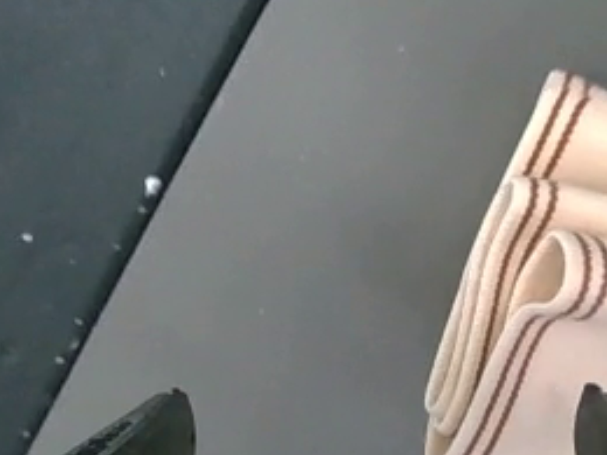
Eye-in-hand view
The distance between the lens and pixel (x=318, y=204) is 7.8 inches.
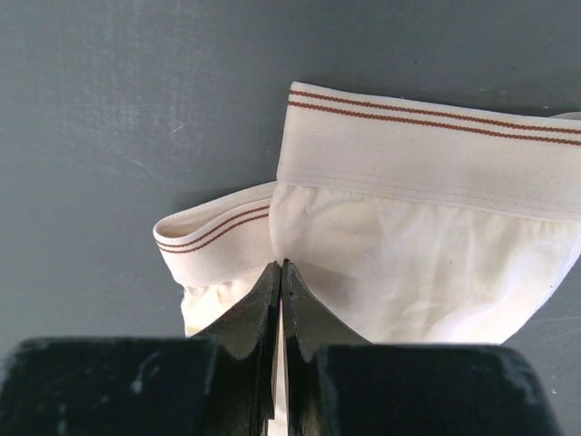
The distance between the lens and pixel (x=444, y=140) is 5.2 inches.
